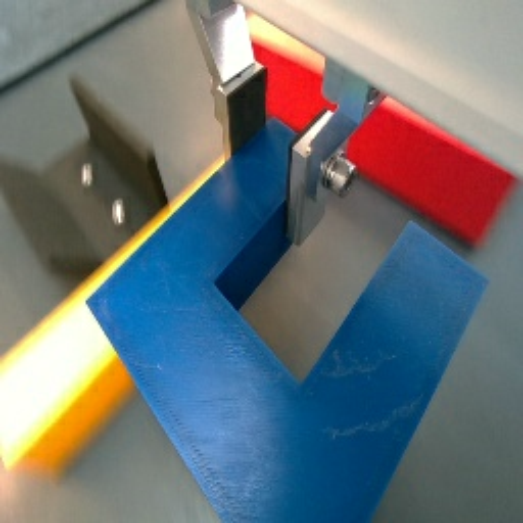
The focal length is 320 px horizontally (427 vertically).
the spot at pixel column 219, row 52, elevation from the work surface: 11.8 cm
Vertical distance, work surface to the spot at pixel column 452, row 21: 15.8 cm
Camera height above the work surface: 18.6 cm
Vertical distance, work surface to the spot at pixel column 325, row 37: 14.8 cm
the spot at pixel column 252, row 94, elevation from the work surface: 10.3 cm
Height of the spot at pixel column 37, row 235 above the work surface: 3.8 cm
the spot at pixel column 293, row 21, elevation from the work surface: 14.8 cm
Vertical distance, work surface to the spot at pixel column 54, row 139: 0.0 cm
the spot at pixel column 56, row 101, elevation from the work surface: 0.0 cm
